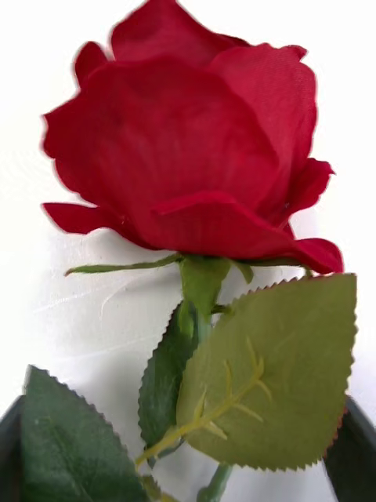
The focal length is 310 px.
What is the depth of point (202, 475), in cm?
11.2
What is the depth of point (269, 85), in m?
0.07
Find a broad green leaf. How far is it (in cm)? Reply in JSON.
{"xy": [278, 377], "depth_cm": 7.6}
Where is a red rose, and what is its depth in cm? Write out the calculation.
Position in the image: (180, 133)
Opposite edges: (185, 253), (216, 34)
Size in the image = sqrt((216 - 185)**2 + (253 - 34)**2) = 221 px
Physical size ~ 5.7 cm
Distance from the camera = focal length * physical size / size in the image = 310 * 5.7 / 221 = 8.0 cm
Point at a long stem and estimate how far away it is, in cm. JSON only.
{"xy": [218, 483], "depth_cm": 10.4}
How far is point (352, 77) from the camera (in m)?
0.16
